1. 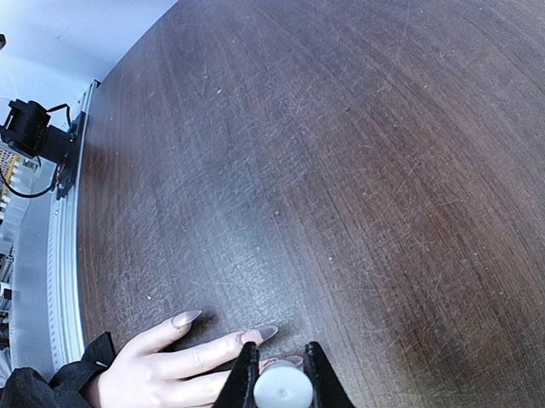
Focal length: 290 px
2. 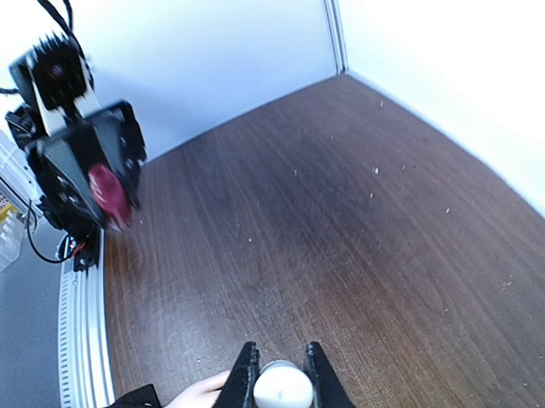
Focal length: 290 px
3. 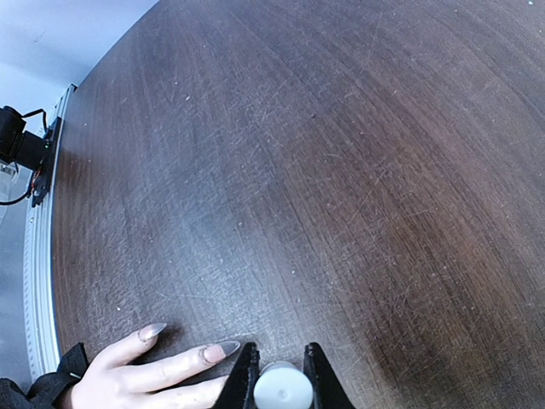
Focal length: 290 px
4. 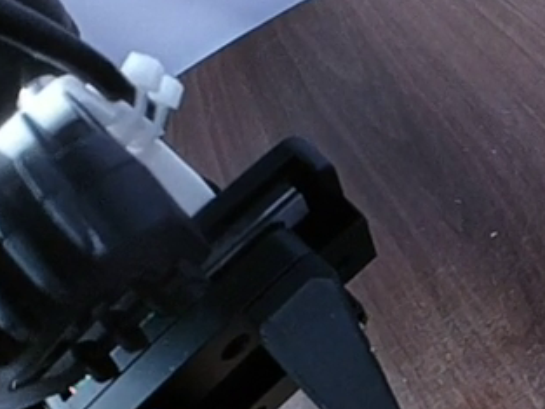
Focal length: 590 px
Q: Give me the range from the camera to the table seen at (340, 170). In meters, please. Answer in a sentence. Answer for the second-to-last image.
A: The distance between the camera and the table seen at (340, 170) comes out to 0.157 m.
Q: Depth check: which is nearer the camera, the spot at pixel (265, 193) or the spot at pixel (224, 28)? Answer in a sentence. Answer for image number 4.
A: Between the spot at pixel (265, 193) and the spot at pixel (224, 28), the one more in the foreground is the spot at pixel (265, 193).
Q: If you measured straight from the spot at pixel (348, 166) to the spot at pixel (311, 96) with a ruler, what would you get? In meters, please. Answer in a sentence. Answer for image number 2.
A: From the spot at pixel (348, 166) to the spot at pixel (311, 96) it is 0.276 m.
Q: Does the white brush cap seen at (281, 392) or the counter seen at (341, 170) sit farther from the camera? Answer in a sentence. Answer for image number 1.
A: Between the white brush cap seen at (281, 392) and the counter seen at (341, 170), the one lying at greater depth is the counter.
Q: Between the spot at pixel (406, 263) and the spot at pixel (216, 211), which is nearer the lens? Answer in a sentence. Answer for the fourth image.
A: Between the spot at pixel (216, 211) and the spot at pixel (406, 263), the one more in the foreground is the spot at pixel (216, 211).
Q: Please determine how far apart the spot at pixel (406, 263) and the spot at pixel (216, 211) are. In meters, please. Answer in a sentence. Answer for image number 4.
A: From the spot at pixel (406, 263) to the spot at pixel (216, 211) it is 0.289 m.
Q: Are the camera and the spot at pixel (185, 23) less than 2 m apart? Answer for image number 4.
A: yes
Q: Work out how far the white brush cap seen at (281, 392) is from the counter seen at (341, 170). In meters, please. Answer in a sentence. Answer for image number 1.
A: distance from the white brush cap seen at (281, 392) to the counter seen at (341, 170) is roughly 0.131 m
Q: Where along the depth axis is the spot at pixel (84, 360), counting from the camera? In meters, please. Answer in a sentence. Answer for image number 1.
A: The photo places the spot at pixel (84, 360) at a depth of 0.245 m.
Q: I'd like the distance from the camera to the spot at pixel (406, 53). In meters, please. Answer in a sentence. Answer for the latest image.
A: The distance between the lens and the spot at pixel (406, 53) is 0.516 m.
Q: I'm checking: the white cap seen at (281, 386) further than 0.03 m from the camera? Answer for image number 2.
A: yes
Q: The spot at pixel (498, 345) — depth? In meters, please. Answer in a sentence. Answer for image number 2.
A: The distance from the camera to the spot at pixel (498, 345) is 0.243 m.
